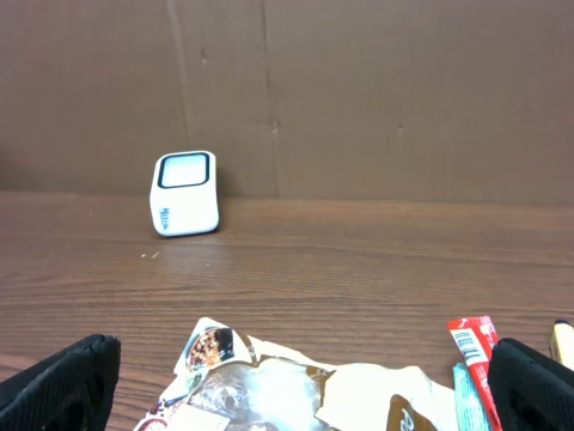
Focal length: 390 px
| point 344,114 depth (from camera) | 22 in. |
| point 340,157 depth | 24 in. |
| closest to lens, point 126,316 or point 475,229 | Point 126,316. |
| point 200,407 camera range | 10 in. |
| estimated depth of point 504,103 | 20 in. |
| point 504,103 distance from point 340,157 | 9 in. |
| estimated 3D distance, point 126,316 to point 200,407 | 7 in. |
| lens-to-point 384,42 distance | 20 in. |
